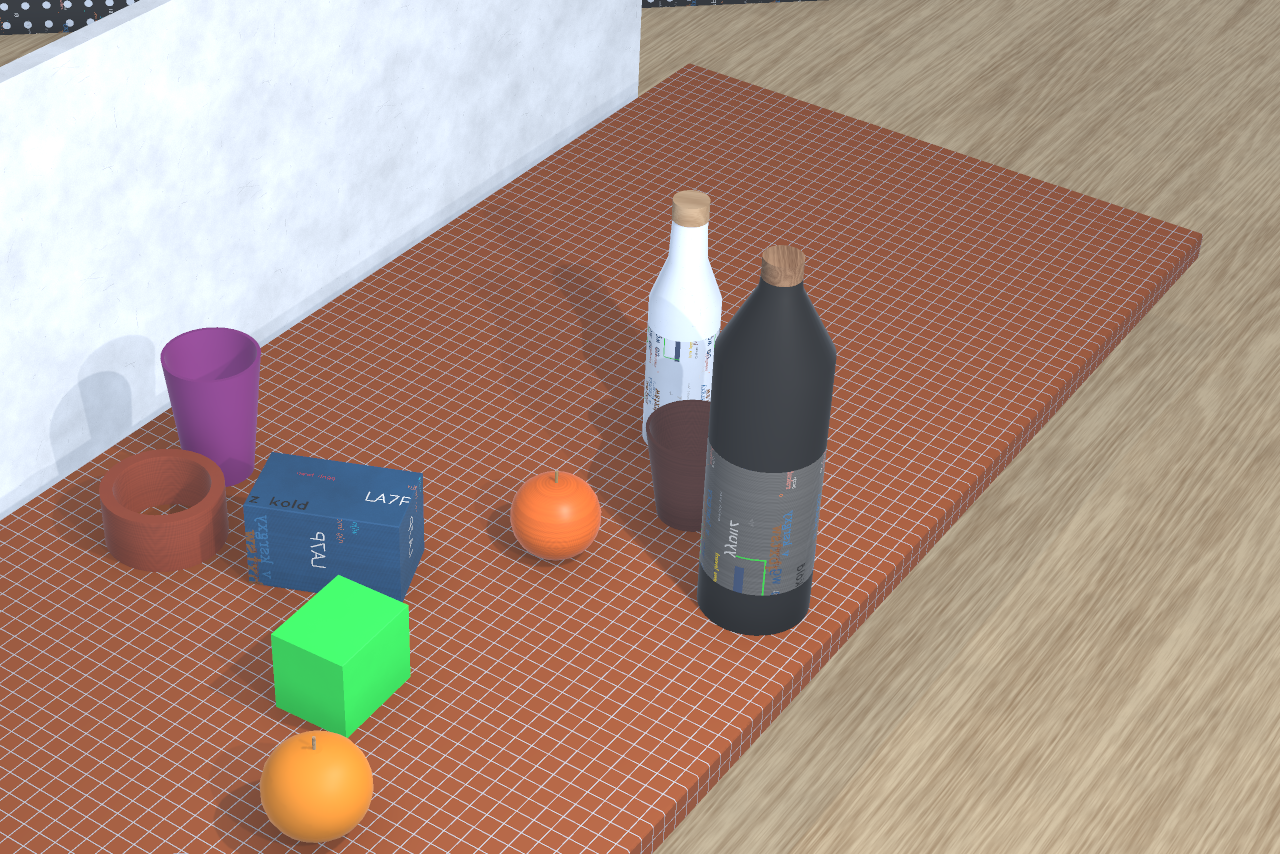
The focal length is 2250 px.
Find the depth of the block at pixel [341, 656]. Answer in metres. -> 1.57 meters
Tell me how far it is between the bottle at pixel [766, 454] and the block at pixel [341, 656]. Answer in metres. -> 0.33 meters
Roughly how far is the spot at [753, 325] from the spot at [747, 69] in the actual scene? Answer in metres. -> 2.36 meters
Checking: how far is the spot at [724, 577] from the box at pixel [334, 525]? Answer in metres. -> 0.30 meters
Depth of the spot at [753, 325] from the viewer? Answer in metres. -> 1.58 meters
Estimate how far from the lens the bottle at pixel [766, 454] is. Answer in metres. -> 1.61 meters
